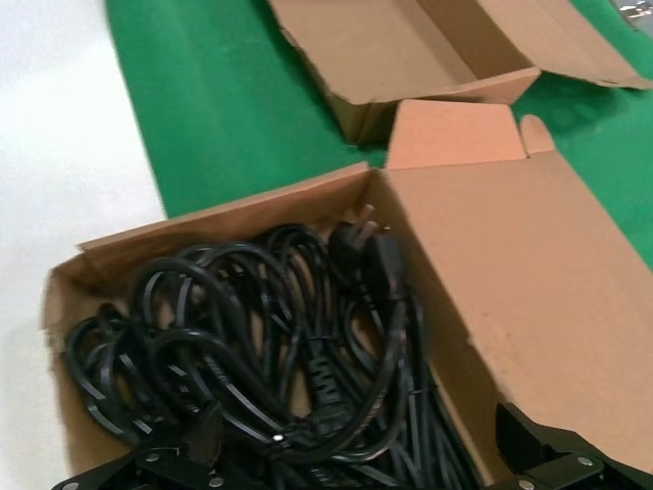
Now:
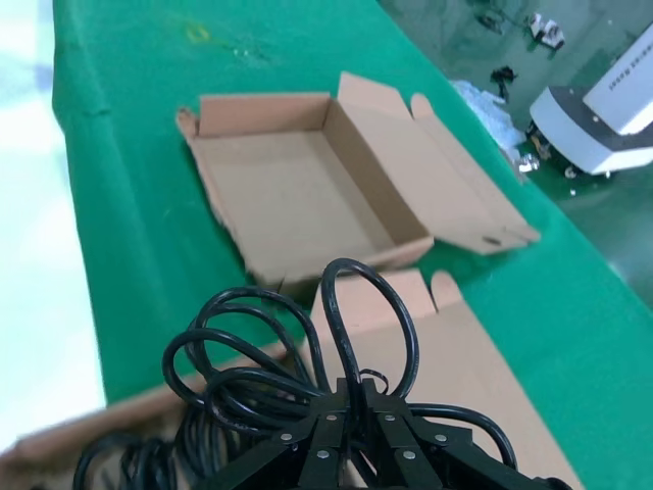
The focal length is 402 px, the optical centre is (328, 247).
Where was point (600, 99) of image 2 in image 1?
out of view
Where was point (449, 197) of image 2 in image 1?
[546, 40]
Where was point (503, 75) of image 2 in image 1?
out of view
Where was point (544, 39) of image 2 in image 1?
out of view
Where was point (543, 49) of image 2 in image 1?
out of view
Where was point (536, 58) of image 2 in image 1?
out of view
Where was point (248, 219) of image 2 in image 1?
[319, 57]
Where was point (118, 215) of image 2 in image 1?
[177, 49]
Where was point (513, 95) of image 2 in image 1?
out of view
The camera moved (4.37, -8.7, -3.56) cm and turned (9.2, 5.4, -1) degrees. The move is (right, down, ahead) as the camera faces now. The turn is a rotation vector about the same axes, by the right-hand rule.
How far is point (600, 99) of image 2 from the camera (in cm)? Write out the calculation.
In image 1: out of view, so can't triangulate
Depth by eye ≈ 206.5 cm
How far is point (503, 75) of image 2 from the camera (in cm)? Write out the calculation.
In image 1: out of view, so can't triangulate
Depth by eye ≈ 269.4 cm
